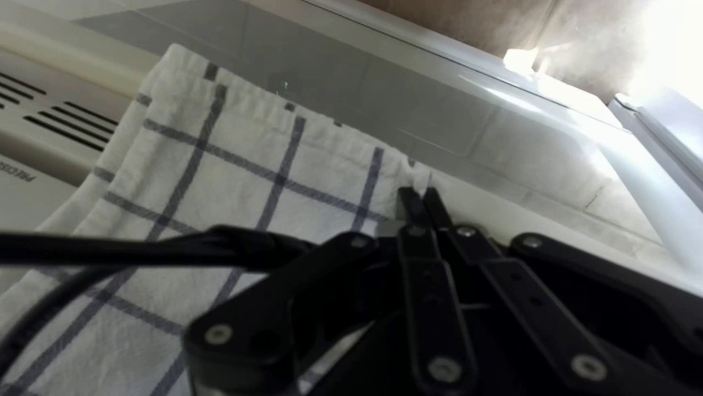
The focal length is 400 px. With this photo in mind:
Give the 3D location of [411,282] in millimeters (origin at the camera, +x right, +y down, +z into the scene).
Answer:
(15, 22, 105)

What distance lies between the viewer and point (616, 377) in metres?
0.072

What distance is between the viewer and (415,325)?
0.088m

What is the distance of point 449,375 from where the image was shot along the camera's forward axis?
7.2cm

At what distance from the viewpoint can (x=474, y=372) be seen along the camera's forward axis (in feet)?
0.238

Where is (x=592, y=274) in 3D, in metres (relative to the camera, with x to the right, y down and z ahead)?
(0.065, 0.021, 0.111)

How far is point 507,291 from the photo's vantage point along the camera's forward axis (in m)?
0.101

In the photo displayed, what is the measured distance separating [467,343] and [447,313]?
0.040ft

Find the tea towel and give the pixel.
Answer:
(246, 182)

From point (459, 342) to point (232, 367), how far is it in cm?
4.6

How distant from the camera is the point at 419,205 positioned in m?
0.167

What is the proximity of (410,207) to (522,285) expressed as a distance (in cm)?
6.7

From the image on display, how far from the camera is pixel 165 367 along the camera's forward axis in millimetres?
171

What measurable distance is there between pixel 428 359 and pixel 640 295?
67 mm

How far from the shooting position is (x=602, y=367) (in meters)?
0.074
